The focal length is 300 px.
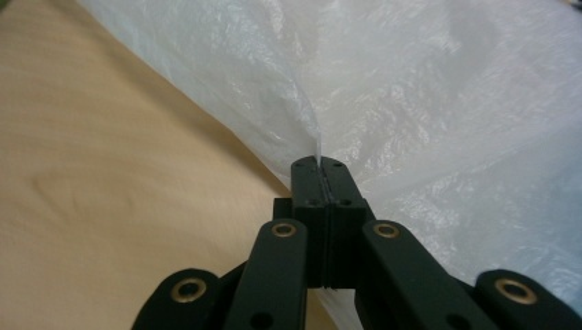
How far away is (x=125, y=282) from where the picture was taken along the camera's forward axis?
0.334ft

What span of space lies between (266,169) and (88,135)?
8.5 centimetres

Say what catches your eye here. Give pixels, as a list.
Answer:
- thin film (427, 103)

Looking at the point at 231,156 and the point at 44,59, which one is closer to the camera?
the point at 231,156

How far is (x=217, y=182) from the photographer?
0.405 feet

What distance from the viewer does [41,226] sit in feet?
0.36

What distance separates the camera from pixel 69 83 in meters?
0.15

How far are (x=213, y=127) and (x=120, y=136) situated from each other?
0.146 ft

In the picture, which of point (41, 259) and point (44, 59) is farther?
point (44, 59)

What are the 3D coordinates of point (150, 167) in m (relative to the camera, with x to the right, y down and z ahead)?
(-0.059, 0.001, 0.126)

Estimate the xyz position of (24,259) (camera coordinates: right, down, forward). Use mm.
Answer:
(-94, 33, 105)

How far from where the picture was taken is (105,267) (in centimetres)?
10.4

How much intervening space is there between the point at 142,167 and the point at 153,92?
0.04 metres

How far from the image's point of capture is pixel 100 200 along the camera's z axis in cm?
11.8

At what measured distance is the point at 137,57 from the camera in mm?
153

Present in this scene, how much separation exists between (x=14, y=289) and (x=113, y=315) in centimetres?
3.6

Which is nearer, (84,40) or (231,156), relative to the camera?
(231,156)

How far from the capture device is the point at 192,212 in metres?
0.12
